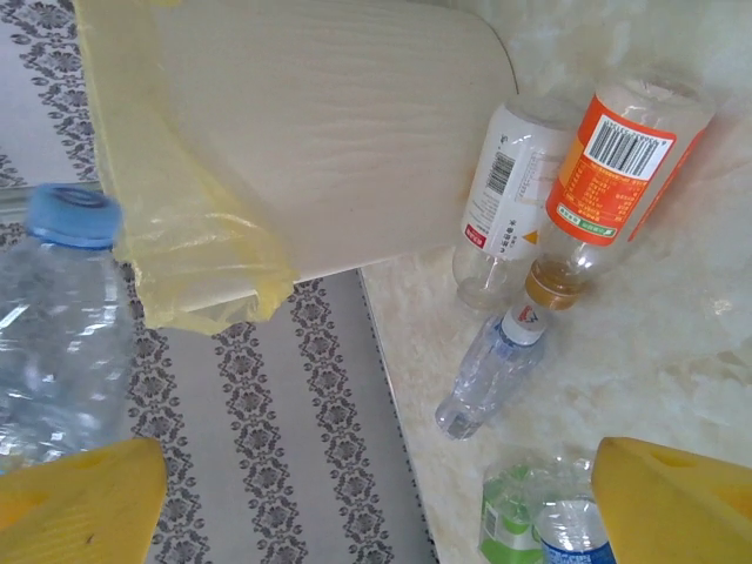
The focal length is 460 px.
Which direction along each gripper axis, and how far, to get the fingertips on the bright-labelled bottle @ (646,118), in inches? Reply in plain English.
5.3 inches to the right, 1.9 inches up and 6.8 inches forward from the fingertips.
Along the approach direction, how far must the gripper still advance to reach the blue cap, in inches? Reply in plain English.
Looks like 3.9 inches.
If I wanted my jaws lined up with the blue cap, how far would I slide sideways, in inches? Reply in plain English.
It's 4.5 inches to the left.
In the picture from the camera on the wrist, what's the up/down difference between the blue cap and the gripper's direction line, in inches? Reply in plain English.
Approximately 0.8 inches up.
